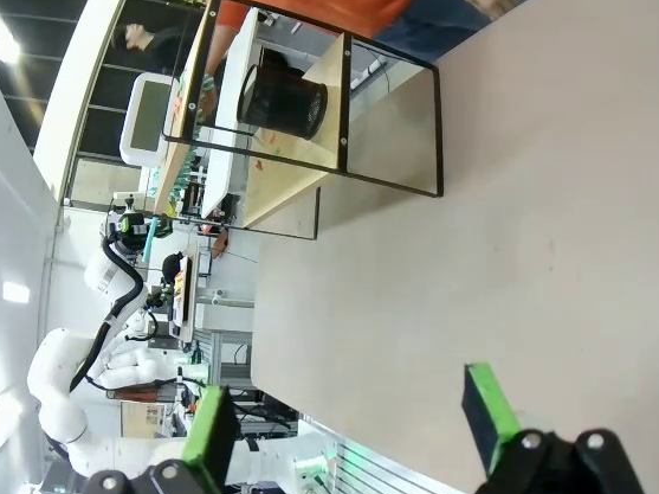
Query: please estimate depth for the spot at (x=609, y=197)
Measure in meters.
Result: roughly 0.33 m
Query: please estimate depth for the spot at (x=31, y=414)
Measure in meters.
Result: roughly 3.90 m
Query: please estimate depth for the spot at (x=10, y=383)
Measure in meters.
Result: roughly 3.28 m
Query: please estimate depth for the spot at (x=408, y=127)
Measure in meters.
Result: roughly 0.65 m
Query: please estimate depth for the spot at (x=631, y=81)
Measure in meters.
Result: roughly 0.31 m
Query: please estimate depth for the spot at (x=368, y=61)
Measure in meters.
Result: roughly 2.25 m
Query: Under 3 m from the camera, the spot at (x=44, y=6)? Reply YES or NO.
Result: NO
